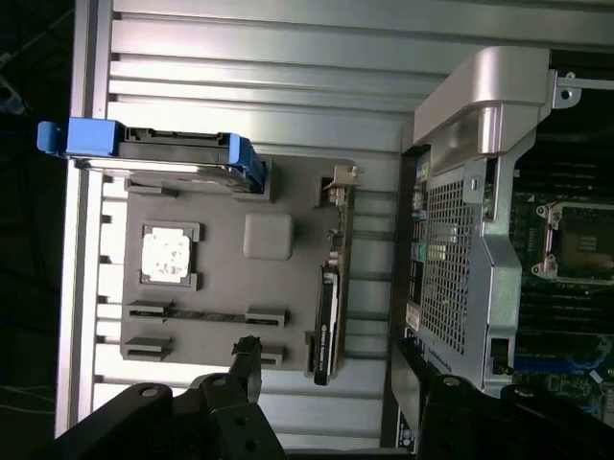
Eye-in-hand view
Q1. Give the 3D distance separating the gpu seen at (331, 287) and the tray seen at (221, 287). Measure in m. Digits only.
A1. 0.127

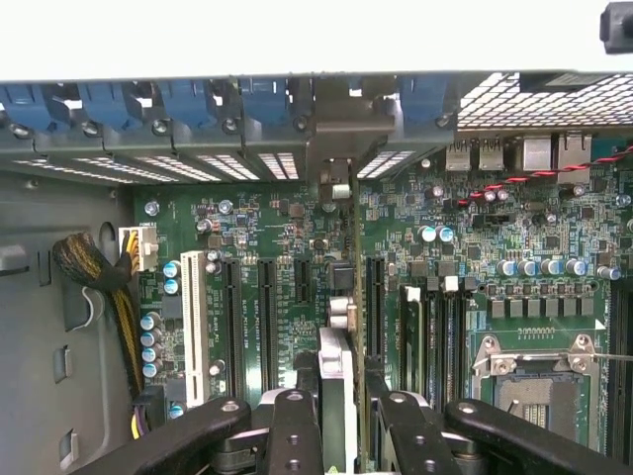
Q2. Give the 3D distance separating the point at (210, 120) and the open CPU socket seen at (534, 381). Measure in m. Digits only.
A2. 0.231

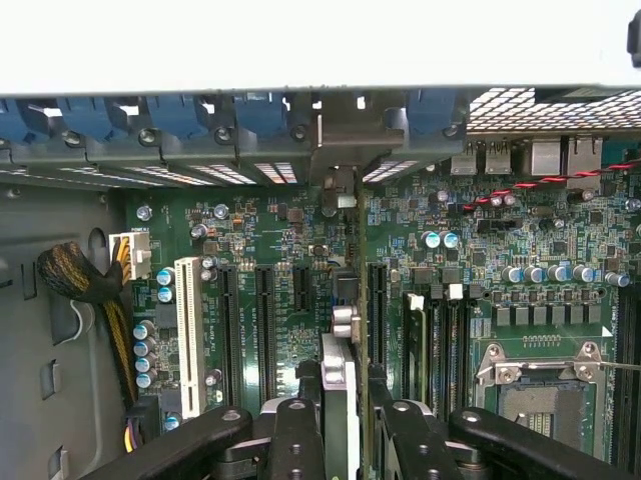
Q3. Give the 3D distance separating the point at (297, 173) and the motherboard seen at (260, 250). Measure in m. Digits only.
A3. 0.075

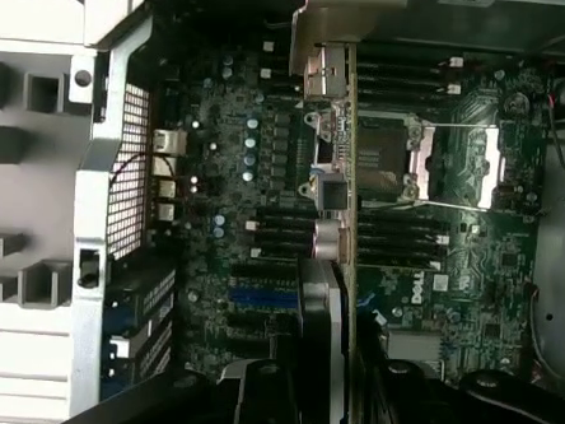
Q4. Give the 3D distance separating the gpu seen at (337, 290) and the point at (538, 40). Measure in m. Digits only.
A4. 0.276

